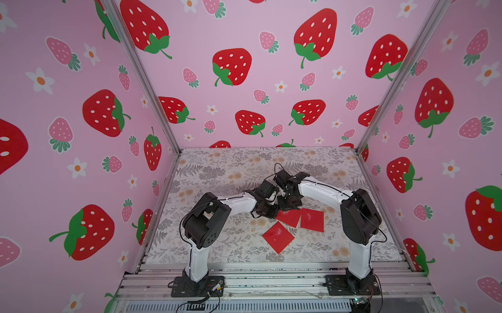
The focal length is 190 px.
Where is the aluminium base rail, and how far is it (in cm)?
(249, 287), 76.3 cm
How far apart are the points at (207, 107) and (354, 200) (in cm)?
85.4
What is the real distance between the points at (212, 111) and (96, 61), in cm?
50.5
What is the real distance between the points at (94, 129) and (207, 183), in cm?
55.4
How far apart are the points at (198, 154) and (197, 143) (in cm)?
7.3
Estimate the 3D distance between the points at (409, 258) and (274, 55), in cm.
110.5
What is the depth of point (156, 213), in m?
1.01
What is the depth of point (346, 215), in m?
0.51
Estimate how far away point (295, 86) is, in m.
0.96
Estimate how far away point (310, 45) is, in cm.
81.7
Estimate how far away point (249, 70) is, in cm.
89.9
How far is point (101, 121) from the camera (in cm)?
67.1
